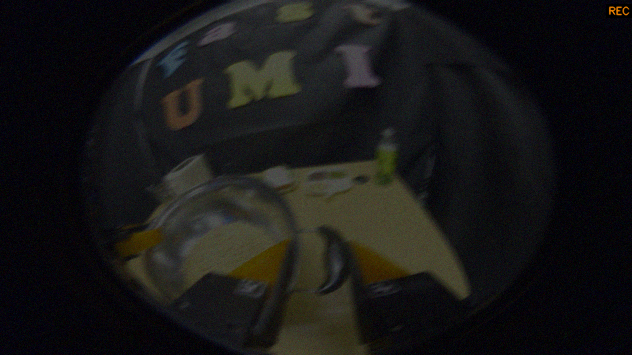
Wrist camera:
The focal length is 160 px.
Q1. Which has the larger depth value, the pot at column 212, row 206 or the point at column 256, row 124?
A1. point at column 256, row 124

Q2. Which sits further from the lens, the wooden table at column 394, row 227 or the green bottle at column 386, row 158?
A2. green bottle

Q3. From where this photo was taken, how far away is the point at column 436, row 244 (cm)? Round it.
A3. 27

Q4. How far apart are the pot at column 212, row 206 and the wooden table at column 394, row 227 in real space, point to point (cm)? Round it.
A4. 41

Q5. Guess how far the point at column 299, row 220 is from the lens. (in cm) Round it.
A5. 43

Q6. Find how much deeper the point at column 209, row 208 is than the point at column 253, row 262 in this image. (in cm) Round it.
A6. 14

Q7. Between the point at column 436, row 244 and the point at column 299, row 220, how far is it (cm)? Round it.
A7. 37

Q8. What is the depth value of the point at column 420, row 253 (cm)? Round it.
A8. 27

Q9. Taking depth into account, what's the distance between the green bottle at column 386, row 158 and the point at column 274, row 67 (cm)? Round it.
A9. 72

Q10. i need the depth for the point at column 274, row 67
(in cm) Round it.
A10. 57

